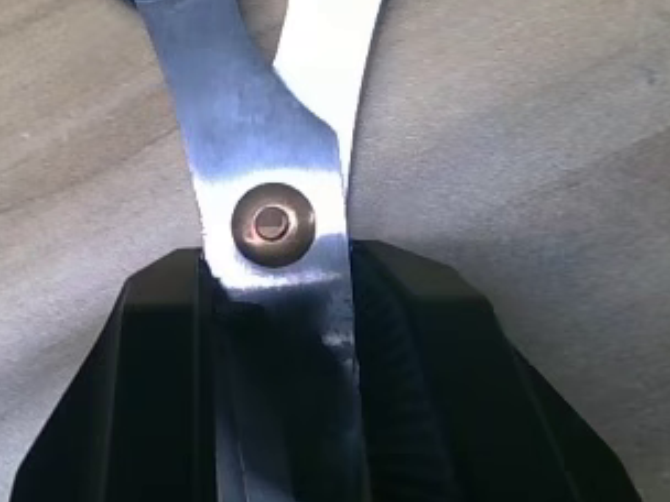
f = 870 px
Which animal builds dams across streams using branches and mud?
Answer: Beavers build dams out of branches and mud.
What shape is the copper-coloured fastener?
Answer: round
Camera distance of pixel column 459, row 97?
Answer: ~105 mm
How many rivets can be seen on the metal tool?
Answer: There is one rivet.
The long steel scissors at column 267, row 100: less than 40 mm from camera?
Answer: no
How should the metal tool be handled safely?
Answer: Keep the blades closed and hold it away from any sharp edges or points.
